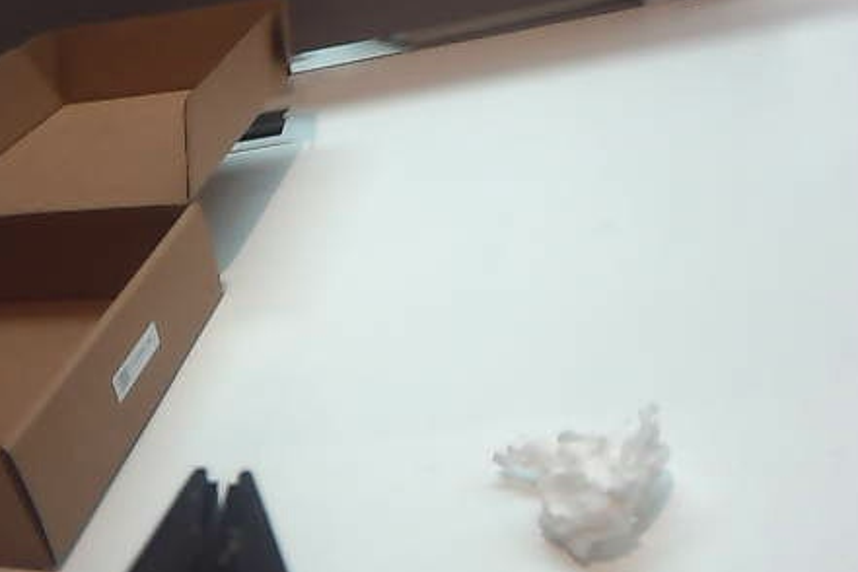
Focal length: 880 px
62 centimetres forward along the gripper axis — would that still leave it short of the box located at <6, 380>? Reply YES or NO.
NO
State the lateral offset of the box located at <6, 380> with respect to the gripper tips. No need to be exact.
The horizontal offset in the image from the tool tip to the box located at <6, 380> is 16 centimetres to the left.
